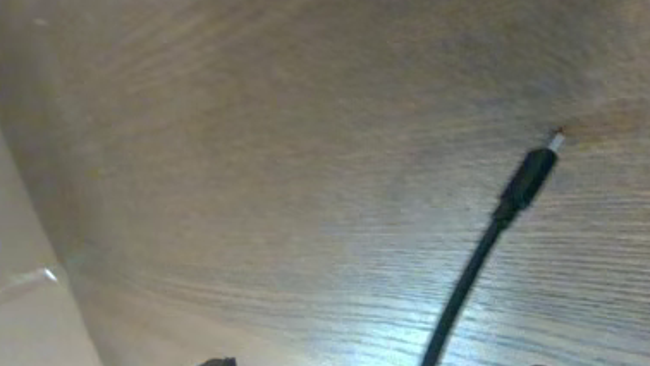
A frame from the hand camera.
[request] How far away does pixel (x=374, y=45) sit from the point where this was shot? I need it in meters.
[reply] About 0.209 meters from the camera.
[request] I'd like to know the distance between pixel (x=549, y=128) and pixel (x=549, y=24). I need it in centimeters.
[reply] approx 3.0 centimeters
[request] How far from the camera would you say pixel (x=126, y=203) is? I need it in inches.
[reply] It's about 20.2 inches away.
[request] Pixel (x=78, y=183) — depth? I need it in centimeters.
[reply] Its depth is about 61.5 centimeters.
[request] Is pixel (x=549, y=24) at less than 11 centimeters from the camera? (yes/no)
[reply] No
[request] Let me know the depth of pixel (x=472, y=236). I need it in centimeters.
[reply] The camera is 20.1 centimeters from pixel (x=472, y=236).
